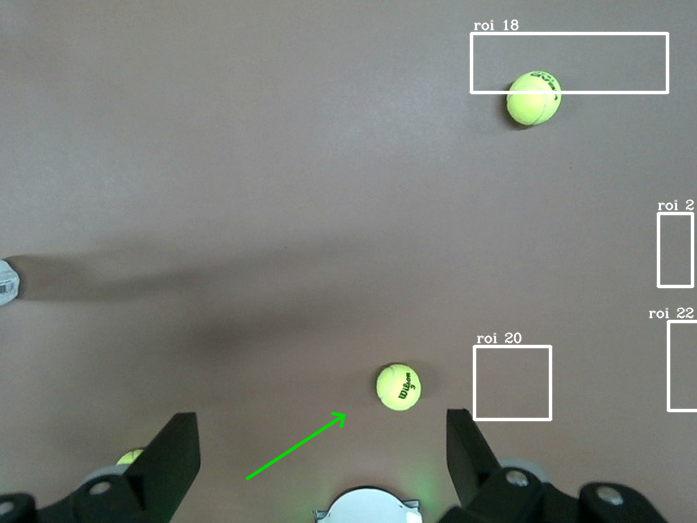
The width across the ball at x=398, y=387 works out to 6.8 centimetres.
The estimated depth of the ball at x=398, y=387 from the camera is 62.6 centimetres.
